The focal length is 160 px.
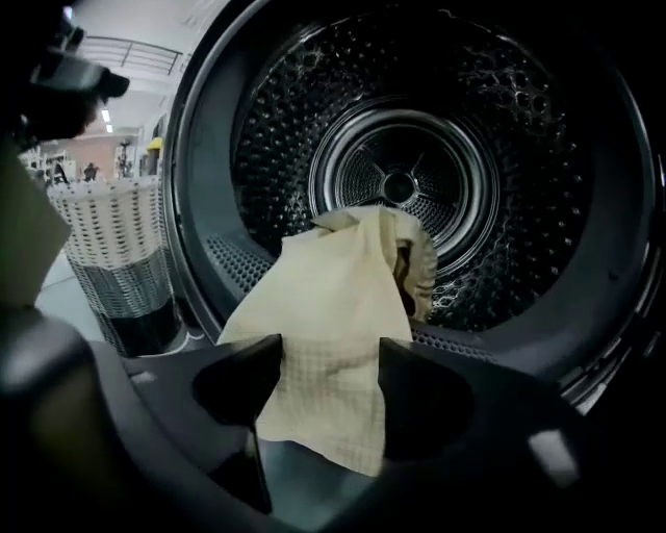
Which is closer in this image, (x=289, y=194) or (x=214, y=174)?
(x=214, y=174)

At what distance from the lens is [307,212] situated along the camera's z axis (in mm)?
510

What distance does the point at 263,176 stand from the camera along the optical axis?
1.056ft

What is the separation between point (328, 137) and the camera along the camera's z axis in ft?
1.371

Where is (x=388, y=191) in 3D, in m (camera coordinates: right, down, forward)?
(0.189, -0.222, 0.455)

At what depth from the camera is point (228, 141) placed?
0.159 meters

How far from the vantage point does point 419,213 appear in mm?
436

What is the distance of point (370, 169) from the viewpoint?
449mm

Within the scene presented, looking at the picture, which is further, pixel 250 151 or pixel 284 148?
pixel 284 148

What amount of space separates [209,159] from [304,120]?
0.322m

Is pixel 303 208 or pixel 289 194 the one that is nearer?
pixel 289 194

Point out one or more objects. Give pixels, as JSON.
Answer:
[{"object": "cloth", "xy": [333, 312]}]

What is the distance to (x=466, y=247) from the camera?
14.68 inches

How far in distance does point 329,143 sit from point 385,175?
0.205 metres

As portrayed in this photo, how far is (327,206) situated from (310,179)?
0.349 ft

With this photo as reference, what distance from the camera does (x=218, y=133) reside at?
0.138 metres

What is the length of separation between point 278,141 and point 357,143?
25.6 cm

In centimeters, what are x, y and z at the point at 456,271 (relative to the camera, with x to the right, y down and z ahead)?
(37.5, 3.0, 38.8)
